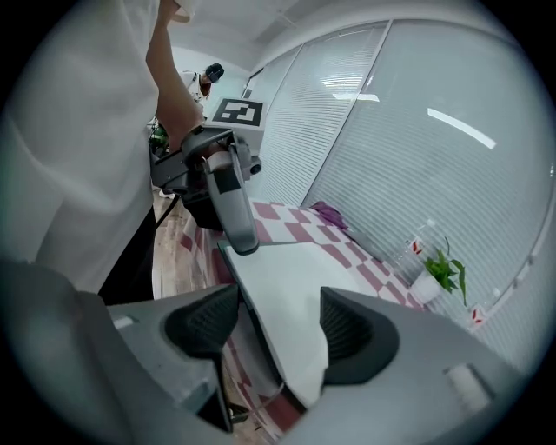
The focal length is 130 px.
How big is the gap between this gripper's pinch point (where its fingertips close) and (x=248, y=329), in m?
0.06

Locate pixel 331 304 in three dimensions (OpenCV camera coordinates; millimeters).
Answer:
(32, 49, 68)

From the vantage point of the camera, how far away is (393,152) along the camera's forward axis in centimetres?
43.5

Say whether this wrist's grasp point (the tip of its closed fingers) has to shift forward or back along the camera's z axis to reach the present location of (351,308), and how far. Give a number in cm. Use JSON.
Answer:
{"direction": "back", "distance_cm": 5.7}

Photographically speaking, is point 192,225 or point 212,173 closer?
point 212,173

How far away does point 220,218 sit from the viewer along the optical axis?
0.10 m

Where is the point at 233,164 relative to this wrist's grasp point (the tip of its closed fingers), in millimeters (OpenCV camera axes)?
(-36, -107, 8)

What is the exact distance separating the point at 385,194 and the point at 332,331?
63.7 centimetres

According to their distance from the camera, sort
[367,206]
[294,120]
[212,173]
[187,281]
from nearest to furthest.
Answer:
[212,173] → [367,206] → [187,281] → [294,120]

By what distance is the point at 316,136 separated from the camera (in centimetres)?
76.2

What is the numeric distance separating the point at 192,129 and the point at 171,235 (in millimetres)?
1134

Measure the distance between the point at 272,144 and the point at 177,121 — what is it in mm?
1228

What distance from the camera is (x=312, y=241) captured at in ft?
1.07

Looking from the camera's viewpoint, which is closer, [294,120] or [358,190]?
[358,190]

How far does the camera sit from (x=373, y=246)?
508 millimetres

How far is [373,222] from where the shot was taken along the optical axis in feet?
1.71

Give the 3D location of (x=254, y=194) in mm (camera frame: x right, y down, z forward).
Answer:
(-255, -300, 1370)

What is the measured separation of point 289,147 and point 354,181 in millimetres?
620

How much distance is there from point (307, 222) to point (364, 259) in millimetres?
222

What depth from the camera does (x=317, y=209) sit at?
57.2 cm

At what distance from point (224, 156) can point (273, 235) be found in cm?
18.5

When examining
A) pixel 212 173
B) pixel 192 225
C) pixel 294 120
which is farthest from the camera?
pixel 294 120

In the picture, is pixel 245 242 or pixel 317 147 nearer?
pixel 245 242

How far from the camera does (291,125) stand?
3.141ft

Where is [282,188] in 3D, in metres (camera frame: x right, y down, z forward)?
(0.031, -0.269, 1.013)

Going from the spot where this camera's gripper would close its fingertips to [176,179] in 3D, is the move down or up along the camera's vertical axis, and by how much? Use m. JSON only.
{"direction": "up", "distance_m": 0.101}

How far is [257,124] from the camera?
0.12m
